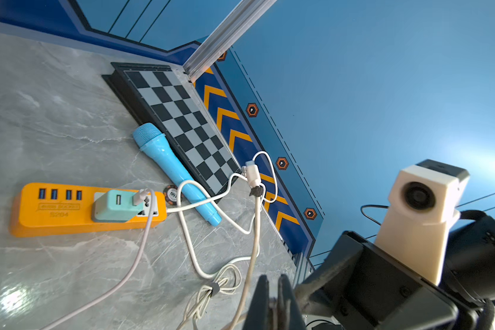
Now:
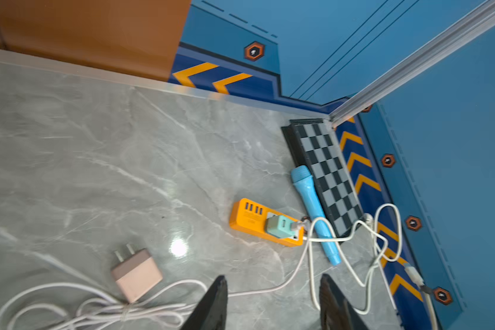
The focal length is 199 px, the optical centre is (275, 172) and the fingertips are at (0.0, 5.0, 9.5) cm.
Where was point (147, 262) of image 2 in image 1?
out of view
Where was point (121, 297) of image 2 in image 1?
out of view
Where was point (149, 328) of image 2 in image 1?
out of view
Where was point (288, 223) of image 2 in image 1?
[128, 198]
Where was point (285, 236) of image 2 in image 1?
[131, 216]
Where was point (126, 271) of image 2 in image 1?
out of view
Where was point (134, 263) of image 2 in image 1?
out of view
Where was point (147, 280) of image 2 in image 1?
out of view
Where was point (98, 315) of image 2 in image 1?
out of view
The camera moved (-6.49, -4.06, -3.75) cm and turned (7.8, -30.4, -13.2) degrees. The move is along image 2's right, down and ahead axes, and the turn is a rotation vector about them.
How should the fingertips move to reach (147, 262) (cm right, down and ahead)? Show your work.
Match in image 1: out of view, so can't triangulate
Estimated depth ≈ 25.2 cm
Right of the camera ≈ -16.1 cm
Down from the camera ≈ 10.7 cm
From the fingertips = (right, down, depth) - fingertips = (-16.1, 10.7, 25.2) - (0.0, 5.0, 9.5) = (-16.1, 5.7, 15.7) cm
Between the fingers? no
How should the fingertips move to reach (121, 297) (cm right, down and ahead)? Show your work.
Match in image 1: out of view, so can't triangulate
Estimated depth ≈ 24.7 cm
Right of the camera ≈ -19.0 cm
Down from the camera ≈ 14.6 cm
From the fingertips = (right, down, depth) - fingertips = (-19.0, 14.6, 24.7) - (0.0, 5.0, 9.5) = (-19.0, 9.6, 15.2) cm
Between the fingers? no
